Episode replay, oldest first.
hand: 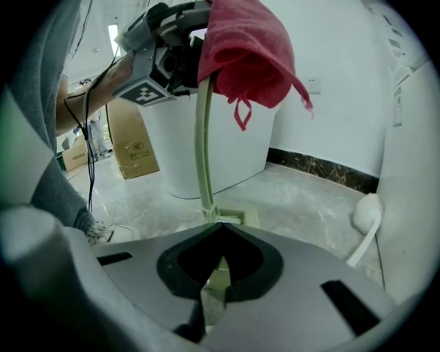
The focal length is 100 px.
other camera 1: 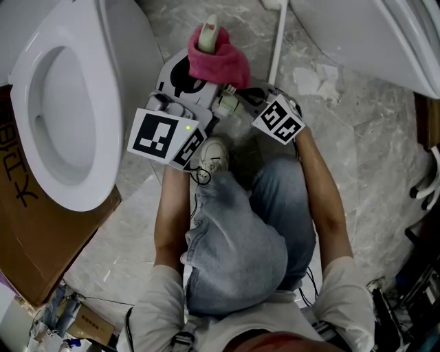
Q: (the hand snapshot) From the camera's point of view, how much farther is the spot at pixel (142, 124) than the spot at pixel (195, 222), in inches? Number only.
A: 7.5
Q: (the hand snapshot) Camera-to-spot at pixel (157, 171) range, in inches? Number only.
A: 22.8
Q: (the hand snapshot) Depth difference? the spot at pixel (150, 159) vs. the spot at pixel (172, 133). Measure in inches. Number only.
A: 11.9
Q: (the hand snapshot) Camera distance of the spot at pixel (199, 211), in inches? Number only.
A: 11.2
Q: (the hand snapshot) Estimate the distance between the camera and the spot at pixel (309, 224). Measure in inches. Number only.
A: 8.1
